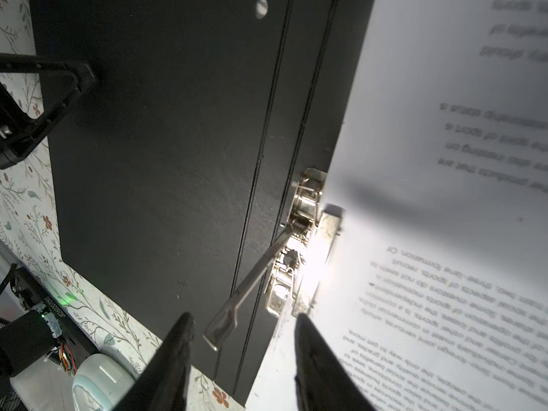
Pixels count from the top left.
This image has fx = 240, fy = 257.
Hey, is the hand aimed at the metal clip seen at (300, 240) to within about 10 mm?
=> No.
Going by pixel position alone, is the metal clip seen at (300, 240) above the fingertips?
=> Yes.
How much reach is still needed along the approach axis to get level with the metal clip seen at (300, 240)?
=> 4.9 cm.
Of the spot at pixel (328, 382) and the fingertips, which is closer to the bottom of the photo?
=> The spot at pixel (328, 382).
